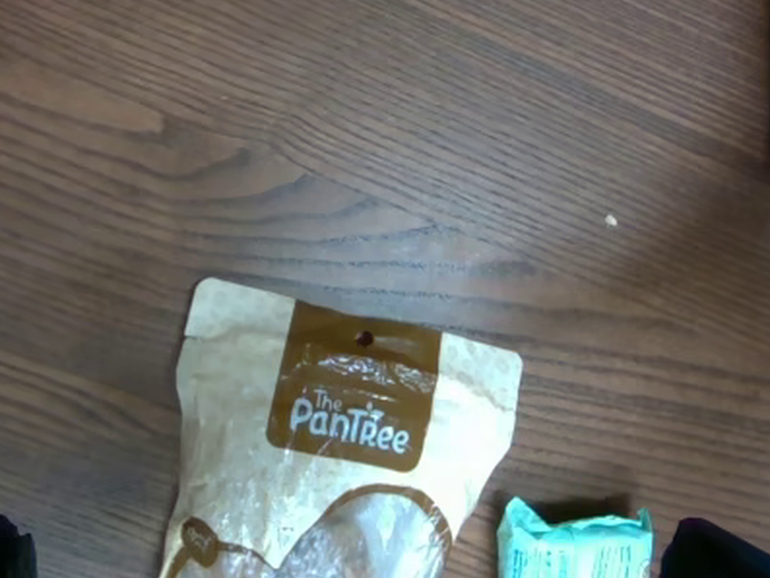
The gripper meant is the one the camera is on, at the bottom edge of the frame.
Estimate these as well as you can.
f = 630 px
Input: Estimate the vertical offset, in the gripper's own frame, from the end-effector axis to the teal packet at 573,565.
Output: 15.2 centimetres down.
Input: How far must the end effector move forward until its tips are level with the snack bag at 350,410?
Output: Roughly 15.6 centimetres.
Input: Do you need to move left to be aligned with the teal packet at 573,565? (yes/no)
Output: no
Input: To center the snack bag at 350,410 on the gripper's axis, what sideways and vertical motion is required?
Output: 0.9 centimetres right, 7.7 centimetres down.
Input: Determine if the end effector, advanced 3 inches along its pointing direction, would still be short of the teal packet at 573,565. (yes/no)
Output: yes
